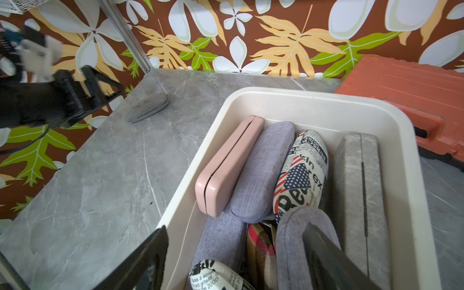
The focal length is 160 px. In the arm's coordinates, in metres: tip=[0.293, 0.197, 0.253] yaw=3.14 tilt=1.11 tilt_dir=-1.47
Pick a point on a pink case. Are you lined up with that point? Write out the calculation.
Pink case: pixel (218, 177)
Spot straight below the gripper: (253, 256)
Gap right in the image ~ -0.029 m
Gap up in the image ~ 0.066 m
Image right, in the arm's axes = (cos(yaw), sin(yaw)) = (cos(3.14), sin(3.14)) = (-1.000, 0.002)
Image up, in the arm's axes = (-sin(yaw), cos(yaw)) = (-0.002, -1.000)
Move = gap right * image right + gap up * image up = -0.029 * (-1.000, 0.002) + 0.066 * (-0.002, -1.000) = (0.029, -0.066) m
New position = tip + move = (0.293, 0.197) + (0.029, -0.066) = (0.322, 0.131) m
Length of the move = sqrt(0.029**2 + (-0.066)**2) = 0.072 m
Lined up (within 0.02 m)? 0.072 >= 0.02, so no
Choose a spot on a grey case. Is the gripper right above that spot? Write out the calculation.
Grey case: pixel (358, 213)
Spot straight below the gripper: (253, 256)
Gap right in the image ~ 0.112 m
Gap up in the image ~ 0.031 m
Image right, in the arm's axes = (cos(yaw), sin(yaw)) = (cos(3.14), sin(3.14)) = (-1.000, 0.002)
Image up, in the arm's axes = (-sin(yaw), cos(yaw)) = (-0.002, -1.000)
Move = gap right * image right + gap up * image up = 0.112 * (-1.000, 0.002) + 0.031 * (-0.002, -1.000) = (-0.112, -0.031) m
New position = tip + move = (0.293, 0.197) + (-0.112, -0.031) = (0.181, 0.166) m
Length of the move = sqrt((-0.112)**2 + (-0.031)**2) = 0.116 m
Lined up (within 0.02 m)? 0.116 >= 0.02, so no
